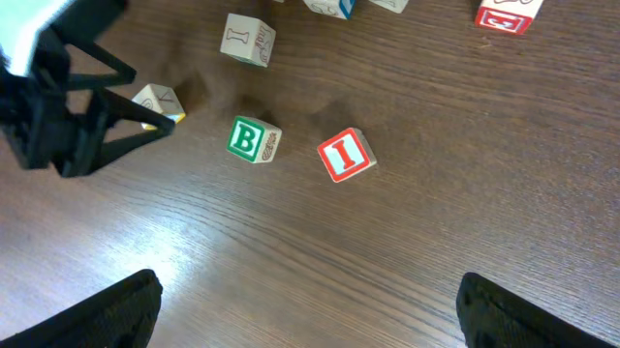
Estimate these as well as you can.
how much do we shift the wrist sideways to center the fingers on the red-lettered block at (x=347, y=156)
Use mm. Number only. Use signs: + is right.
Answer: +27
What advance is still needed to bring the fingertips level with the red-lettered block at (x=347, y=156) (mm)? Number only.
Answer: 135
